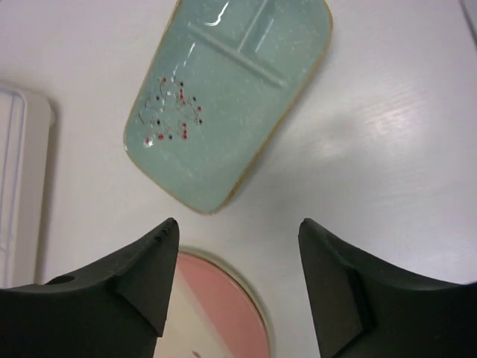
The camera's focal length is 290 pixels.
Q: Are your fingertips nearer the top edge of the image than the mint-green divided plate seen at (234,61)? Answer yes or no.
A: No.
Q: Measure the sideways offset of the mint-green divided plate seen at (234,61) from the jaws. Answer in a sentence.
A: Relative to the jaws, the side-to-side position of the mint-green divided plate is 4 millimeters left.
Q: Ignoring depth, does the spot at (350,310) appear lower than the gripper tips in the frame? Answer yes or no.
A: Yes.
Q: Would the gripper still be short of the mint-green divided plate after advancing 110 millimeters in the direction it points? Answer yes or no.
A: Yes.
